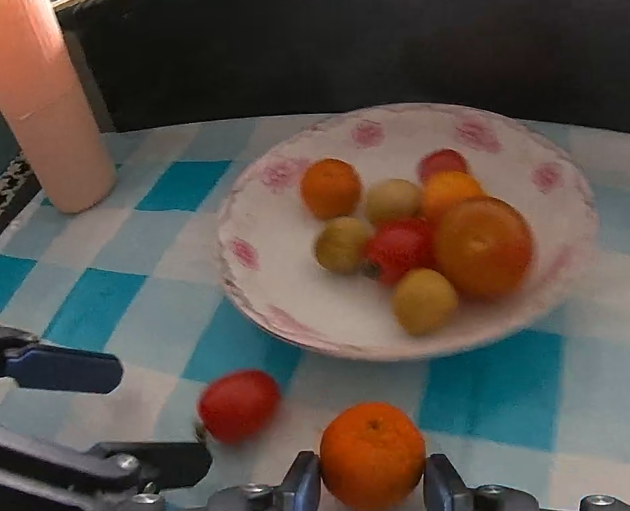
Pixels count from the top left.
- Let me know how far beyond the surface at (584, 420) the surface at (379, 43) sits along the viewing direction. Tell me briefly.
- Approximately 13.8cm.
- How much distance separates the camera from the dark wall at (434, 41)? Tell me briefly.
- Roughly 28.4cm from the viewpoint.
- is the camera less than 40cm away from the surface at (545, 260)
True or false?
- True
- Is it the surface at (367, 455) or the surface at (98, 332) that's closer to the camera? Tell me briefly.
- That would be the surface at (367, 455).
- From the camera, how far is the surface at (163, 180)? Tell me briefly.
- It's about 35.4cm away.
- How far is the surface at (311, 173) from where the picture was taken? Tell me briefly.
- Its depth is about 26.2cm.
